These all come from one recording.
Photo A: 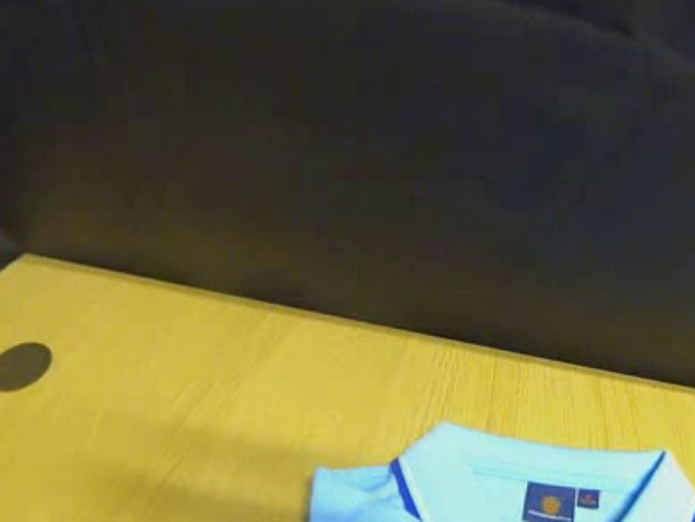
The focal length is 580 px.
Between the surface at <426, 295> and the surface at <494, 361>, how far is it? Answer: 3.0 in
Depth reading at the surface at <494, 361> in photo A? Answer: 14.6 in
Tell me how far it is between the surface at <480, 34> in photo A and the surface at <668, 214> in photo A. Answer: 5.6 in
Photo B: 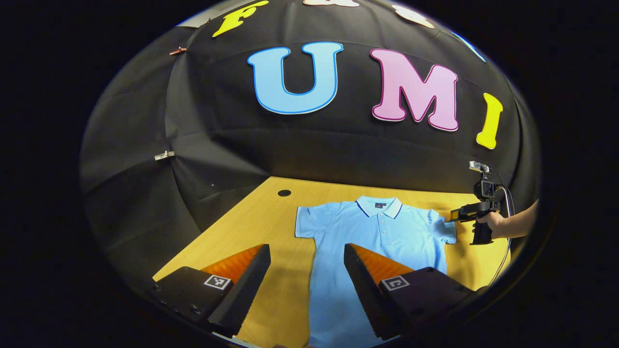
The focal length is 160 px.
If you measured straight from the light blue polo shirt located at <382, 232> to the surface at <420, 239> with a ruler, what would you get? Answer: 4.8 in
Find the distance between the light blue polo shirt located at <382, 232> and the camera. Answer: 14.3 in
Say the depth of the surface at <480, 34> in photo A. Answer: 9.3 in
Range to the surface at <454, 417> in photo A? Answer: 12.6 in
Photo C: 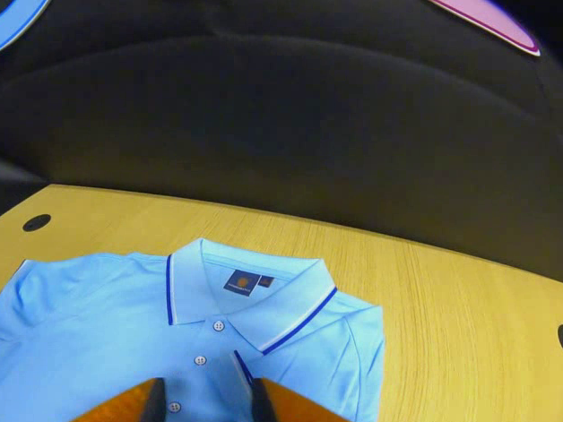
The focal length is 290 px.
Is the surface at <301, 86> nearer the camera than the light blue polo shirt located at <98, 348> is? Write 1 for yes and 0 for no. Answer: 0
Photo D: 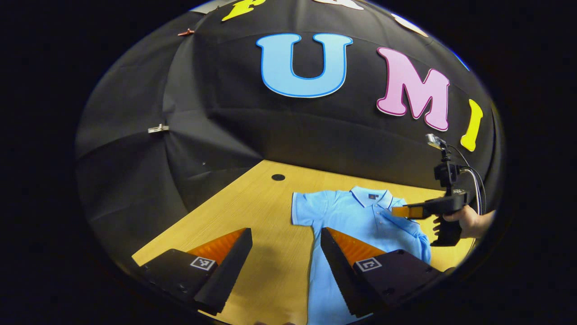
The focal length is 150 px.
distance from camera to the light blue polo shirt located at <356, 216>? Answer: 13.4 in
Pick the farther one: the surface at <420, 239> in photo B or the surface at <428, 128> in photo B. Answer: The surface at <428, 128> in photo B
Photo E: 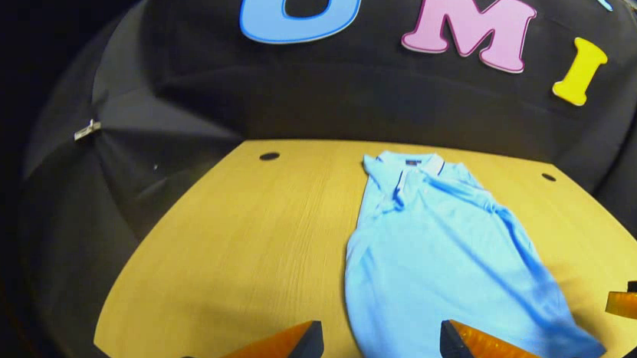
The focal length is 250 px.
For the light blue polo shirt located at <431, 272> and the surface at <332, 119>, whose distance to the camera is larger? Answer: The surface at <332, 119>
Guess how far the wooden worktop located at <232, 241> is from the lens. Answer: 13.7 in
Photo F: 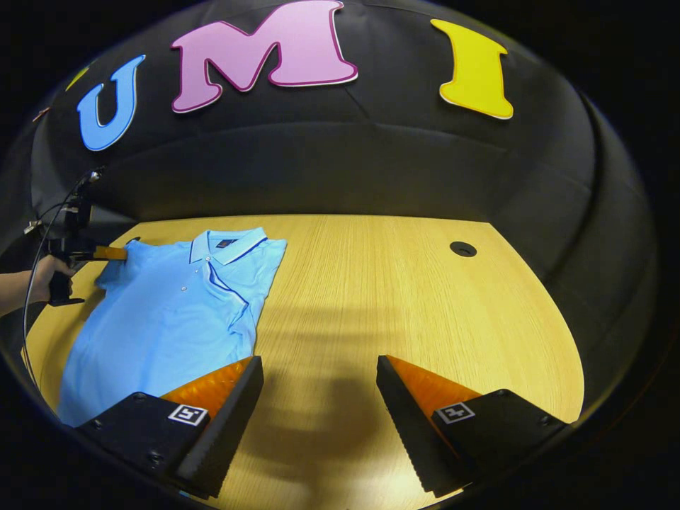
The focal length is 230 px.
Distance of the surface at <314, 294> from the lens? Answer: 11.0 in
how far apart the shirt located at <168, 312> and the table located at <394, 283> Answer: 12.9 in
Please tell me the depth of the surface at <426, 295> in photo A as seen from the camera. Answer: 13.8 in
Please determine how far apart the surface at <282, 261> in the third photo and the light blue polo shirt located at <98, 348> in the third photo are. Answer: 8.0 in
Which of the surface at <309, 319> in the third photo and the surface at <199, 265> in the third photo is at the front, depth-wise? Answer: The surface at <309, 319> in the third photo
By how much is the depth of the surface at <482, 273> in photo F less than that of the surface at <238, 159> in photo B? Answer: 13.6 in
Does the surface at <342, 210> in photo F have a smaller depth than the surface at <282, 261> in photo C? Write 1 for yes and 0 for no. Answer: 0
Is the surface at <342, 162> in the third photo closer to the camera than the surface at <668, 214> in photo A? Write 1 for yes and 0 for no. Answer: 0
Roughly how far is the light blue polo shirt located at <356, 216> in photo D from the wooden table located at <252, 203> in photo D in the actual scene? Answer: 11.6 in
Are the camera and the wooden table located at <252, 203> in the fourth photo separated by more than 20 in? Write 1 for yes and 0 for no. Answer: 0
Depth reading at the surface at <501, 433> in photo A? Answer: 12.1 in
